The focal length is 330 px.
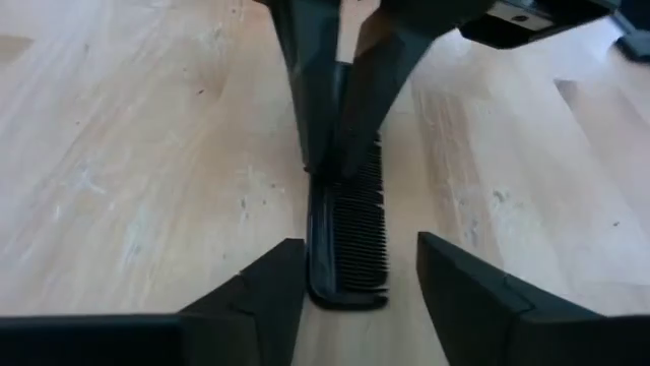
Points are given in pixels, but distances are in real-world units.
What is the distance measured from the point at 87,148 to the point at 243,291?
9.2 centimetres

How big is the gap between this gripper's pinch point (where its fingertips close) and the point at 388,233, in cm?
1.2

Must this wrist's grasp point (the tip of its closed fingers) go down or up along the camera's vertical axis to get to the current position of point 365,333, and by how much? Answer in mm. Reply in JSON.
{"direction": "down", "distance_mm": 22}

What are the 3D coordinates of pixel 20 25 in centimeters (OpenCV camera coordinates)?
(-13.5, -7.1, 14.3)

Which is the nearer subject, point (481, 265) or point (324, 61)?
point (481, 265)

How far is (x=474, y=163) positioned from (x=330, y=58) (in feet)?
0.24

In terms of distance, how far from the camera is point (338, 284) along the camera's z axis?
98 mm

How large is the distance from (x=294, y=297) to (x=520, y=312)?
0.05 metres

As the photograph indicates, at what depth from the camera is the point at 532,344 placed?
5.4cm

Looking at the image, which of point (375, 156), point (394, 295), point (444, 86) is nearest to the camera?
point (394, 295)

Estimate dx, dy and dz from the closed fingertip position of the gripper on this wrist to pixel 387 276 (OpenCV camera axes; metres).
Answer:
(0.009, 0.009, -0.006)

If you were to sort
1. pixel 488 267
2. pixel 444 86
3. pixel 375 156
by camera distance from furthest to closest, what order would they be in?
pixel 444 86
pixel 375 156
pixel 488 267

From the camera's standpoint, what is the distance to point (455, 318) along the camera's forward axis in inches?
3.14

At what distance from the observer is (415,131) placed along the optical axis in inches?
5.52

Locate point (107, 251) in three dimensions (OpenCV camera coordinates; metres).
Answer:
(-0.067, 0.020, 0.099)

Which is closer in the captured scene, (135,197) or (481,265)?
(481,265)

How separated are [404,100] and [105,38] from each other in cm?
14.0

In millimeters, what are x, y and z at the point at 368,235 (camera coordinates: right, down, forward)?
(14, 16, 110)

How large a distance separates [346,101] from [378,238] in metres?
0.05

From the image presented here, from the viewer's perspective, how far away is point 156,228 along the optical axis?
106mm

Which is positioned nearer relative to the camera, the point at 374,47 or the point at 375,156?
the point at 374,47

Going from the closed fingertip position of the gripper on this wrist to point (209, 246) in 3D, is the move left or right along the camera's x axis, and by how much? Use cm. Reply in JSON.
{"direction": "left", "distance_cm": 4.8}

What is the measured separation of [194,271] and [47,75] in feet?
0.35

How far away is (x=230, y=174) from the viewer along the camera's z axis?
0.12 metres

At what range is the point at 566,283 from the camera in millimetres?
106

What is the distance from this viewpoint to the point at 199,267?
101mm

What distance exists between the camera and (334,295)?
0.10 metres
